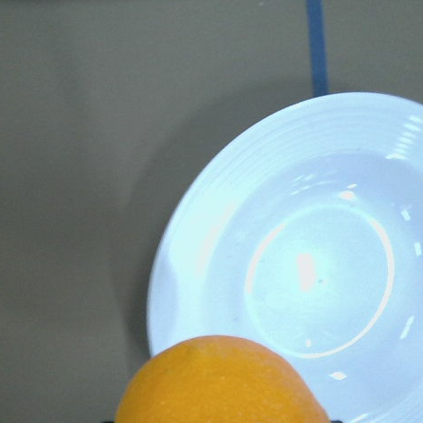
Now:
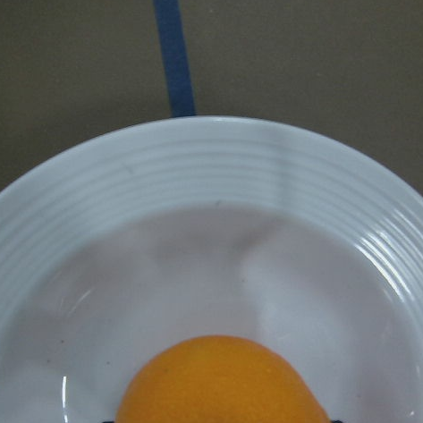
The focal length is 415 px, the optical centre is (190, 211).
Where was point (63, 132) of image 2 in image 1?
[259, 97]
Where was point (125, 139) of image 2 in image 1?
[331, 100]
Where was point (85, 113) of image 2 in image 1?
[274, 83]
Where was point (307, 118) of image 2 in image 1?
[412, 90]
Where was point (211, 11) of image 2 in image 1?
[356, 15]
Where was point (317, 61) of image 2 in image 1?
[421, 52]
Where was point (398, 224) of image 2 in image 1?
out of view
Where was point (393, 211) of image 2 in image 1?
out of view
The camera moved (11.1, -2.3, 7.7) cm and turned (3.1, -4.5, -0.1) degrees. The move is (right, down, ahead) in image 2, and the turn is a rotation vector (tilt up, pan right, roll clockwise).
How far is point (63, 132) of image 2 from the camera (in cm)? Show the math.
In image 1: (259, 97)
Lens distortion: small
With the camera's turn undone = (259, 97) rotated by (-3.1, 4.5, 0.1) degrees = (292, 119)
Disparity in x = 292 - 63 = 229 px
Pixels from centre = 292 - 190 = 102 px
Depth = (focal length * move right - pixels from centre * move ahead) / disparity = (415 * 11.1 - 102 * 7.7) / 229 = (4606.5 - 785.4) / 229 = 3821.1 / 229 = 16.7 cm
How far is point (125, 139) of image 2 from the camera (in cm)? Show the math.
In image 1: (331, 100)
Lens distortion: small
With the camera's turn undone = (331, 100) rotated by (-3.1, 4.5, 0.1) degrees = (366, 121)
Disparity in x = 366 - 125 = 241 px
Pixels from centre = 366 - 190 = 176 px
Depth = (focal length * move right - pixels from centre * move ahead) / disparity = (415 * 11.1 - 176 * 7.7) / 241 = (4606.5 - 1355.2) / 241 = 3251.3 / 241 = 13.5 cm
